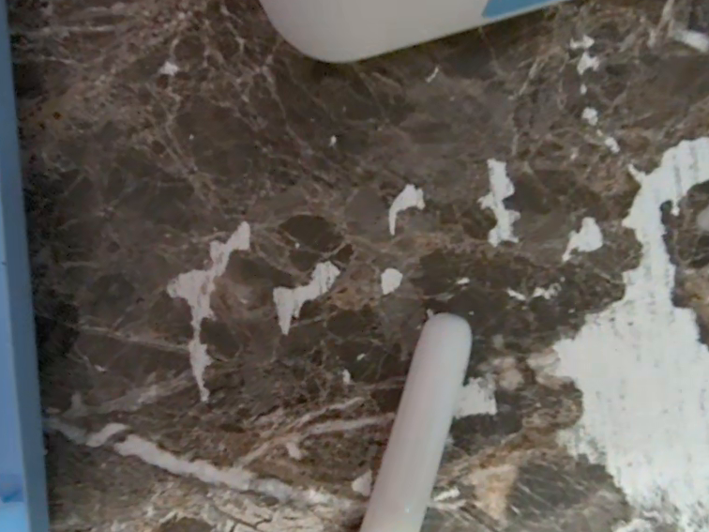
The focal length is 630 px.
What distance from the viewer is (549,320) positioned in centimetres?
16.6

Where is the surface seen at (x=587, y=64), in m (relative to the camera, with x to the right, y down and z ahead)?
(0.059, -0.046, 0.171)

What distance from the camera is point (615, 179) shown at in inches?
6.62

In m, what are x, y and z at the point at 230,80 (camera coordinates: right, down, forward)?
(-0.033, -0.044, 0.174)

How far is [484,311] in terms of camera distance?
0.167 m

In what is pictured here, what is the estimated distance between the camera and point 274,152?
172mm

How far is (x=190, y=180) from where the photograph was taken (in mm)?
172

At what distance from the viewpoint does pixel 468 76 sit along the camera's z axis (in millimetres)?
171

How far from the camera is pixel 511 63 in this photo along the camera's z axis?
17.1 centimetres

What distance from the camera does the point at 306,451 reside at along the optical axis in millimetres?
165

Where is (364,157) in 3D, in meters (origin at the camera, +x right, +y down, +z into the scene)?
(0.002, -0.025, 0.171)

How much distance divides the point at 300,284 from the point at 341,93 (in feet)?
0.156

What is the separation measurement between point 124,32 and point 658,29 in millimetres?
137

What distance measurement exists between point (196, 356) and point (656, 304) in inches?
4.79

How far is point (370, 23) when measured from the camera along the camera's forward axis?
0.461 feet

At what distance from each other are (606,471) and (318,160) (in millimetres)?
108

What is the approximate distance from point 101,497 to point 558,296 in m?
0.133

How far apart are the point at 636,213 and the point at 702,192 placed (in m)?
0.017
